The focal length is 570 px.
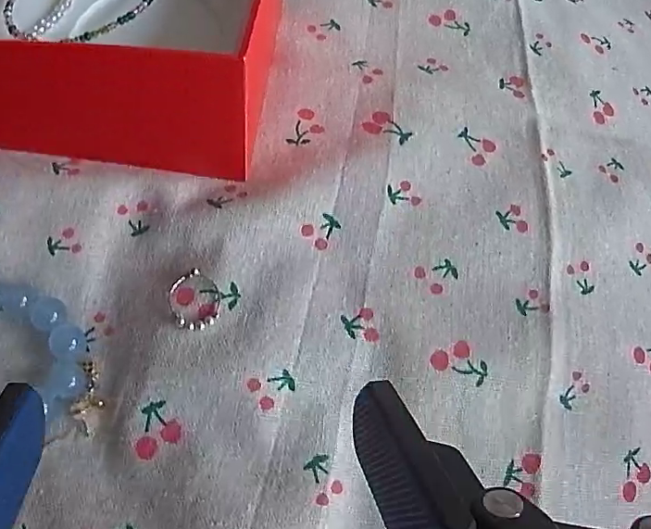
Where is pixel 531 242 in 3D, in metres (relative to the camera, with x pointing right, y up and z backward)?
(0.073, 0.007, -0.192)

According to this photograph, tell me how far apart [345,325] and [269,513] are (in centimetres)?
6.0

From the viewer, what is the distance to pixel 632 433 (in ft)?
0.55

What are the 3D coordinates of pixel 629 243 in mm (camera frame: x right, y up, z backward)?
(119, 7, -198)

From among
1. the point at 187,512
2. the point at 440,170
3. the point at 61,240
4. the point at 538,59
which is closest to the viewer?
the point at 187,512

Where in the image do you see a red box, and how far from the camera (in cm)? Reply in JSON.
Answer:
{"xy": [52, 93], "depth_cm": 15.6}

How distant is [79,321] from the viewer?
165 millimetres

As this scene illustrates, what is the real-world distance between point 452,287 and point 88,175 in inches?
5.05

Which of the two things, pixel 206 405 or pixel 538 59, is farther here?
pixel 538 59

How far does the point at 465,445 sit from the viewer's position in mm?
162

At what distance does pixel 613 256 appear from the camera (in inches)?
7.68

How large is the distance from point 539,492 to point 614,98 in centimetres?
17.3

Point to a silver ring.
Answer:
[197,307]

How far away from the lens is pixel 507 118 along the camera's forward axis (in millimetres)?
216

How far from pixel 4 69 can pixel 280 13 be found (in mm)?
120

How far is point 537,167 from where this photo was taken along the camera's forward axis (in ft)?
0.68

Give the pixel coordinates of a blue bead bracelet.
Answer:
(66,342)

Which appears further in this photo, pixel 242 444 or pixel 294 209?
pixel 294 209

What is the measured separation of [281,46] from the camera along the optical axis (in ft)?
0.73

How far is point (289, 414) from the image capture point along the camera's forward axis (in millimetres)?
160
